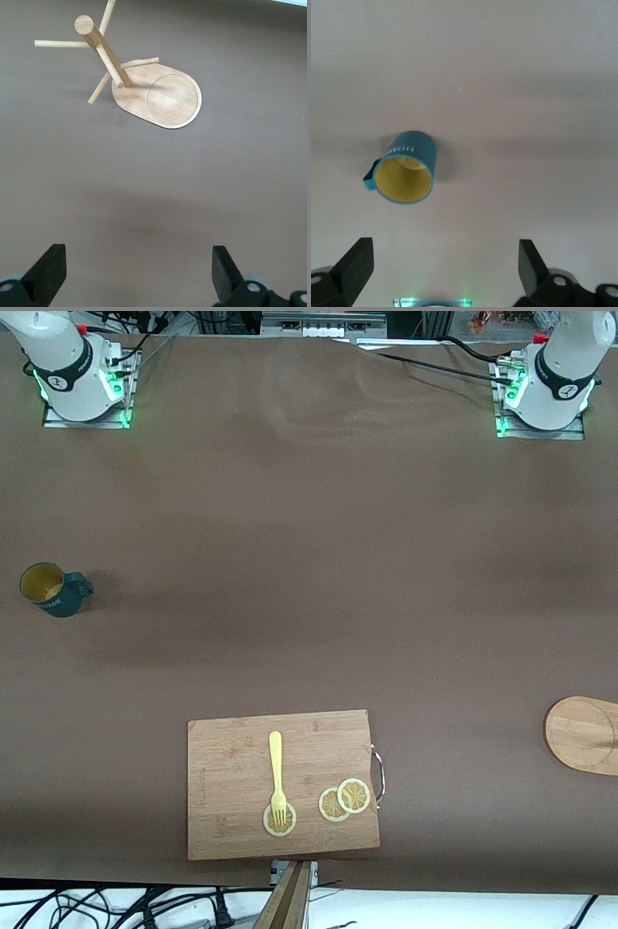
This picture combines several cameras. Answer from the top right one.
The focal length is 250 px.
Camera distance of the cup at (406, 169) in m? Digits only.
0.436
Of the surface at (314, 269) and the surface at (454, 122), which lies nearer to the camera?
surface at (454, 122)
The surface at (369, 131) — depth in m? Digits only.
0.411
